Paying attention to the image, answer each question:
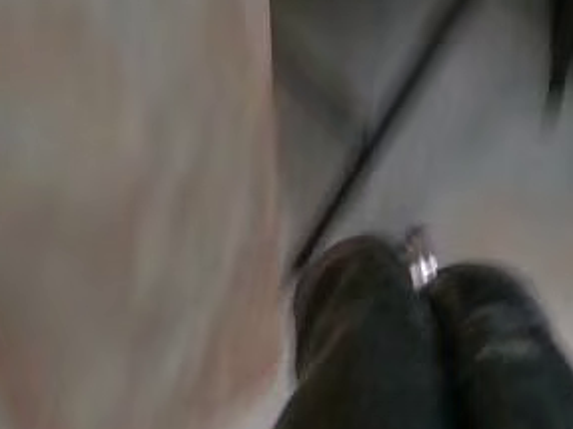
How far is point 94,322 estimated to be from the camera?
321mm

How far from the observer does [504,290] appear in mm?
76

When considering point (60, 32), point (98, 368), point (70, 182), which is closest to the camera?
point (60, 32)

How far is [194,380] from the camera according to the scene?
424 mm

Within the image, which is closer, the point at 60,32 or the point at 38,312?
the point at 60,32

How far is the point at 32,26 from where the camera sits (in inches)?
8.33

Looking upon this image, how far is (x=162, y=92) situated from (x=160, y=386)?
187mm

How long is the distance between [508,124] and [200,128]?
67.7 cm

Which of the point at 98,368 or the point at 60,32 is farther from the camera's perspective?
the point at 98,368

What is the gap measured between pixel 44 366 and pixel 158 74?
130 millimetres

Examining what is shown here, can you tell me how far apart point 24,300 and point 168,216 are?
6.0 centimetres

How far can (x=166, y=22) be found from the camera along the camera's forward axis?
244 millimetres

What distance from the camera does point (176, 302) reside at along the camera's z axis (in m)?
0.356

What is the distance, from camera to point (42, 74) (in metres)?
0.224

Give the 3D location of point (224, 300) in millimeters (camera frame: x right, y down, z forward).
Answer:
(-30, 42, 390)

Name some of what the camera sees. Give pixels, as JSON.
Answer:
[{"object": "small metal ring", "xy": [418, 266]}]

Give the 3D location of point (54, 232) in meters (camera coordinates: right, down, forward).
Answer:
(-0.075, 0.006, 0.269)

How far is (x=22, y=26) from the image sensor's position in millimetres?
209
